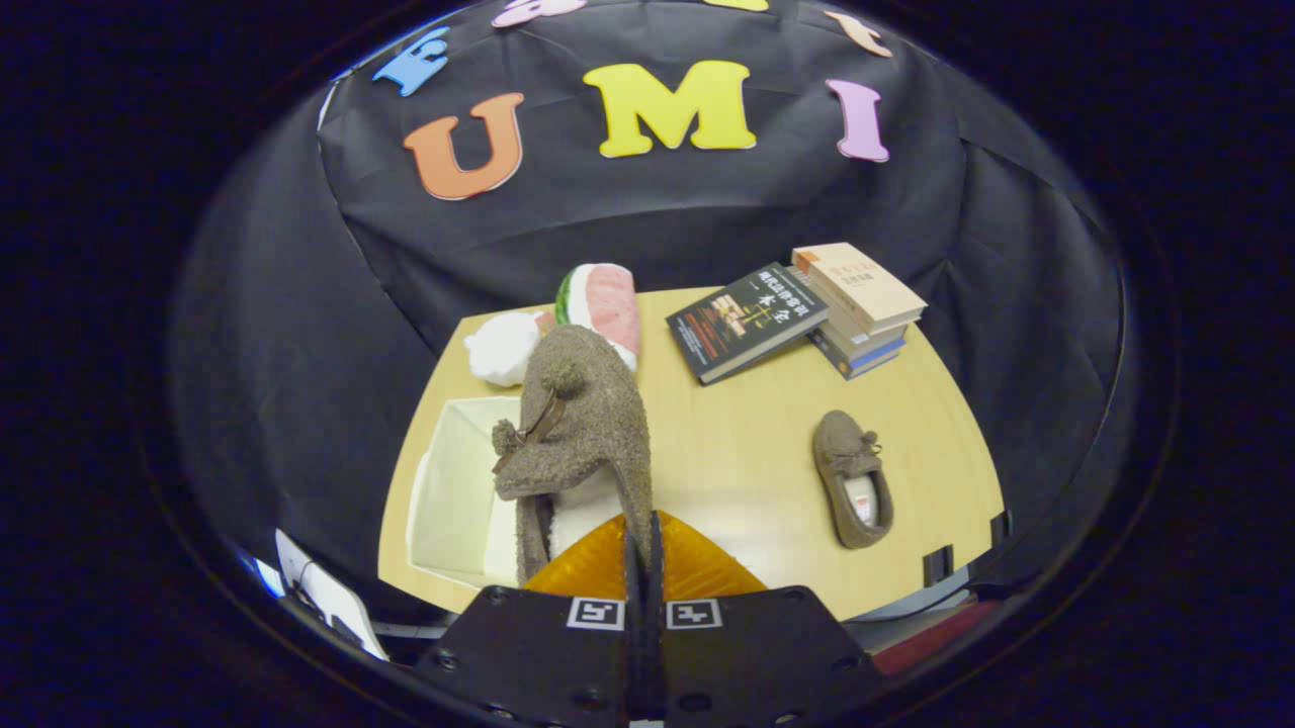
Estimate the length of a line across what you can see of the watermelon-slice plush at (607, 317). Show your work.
Physical size ≈ 14.9 cm
Edges: (555, 317), (638, 317)
Apparent size = 638 - 555 = 83 px
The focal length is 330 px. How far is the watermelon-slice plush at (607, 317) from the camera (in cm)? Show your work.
Depth = focal length × physical size / apparent size = 330 × 14.9 / 83 = 59.2 cm
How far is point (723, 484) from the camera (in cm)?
42.3
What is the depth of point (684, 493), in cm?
42.0
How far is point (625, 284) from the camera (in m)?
0.638
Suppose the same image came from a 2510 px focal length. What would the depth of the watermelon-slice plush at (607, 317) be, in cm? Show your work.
Depth = focal length × physical size / apparent size = 2510 × 14.9 / 83 = 450.6 cm
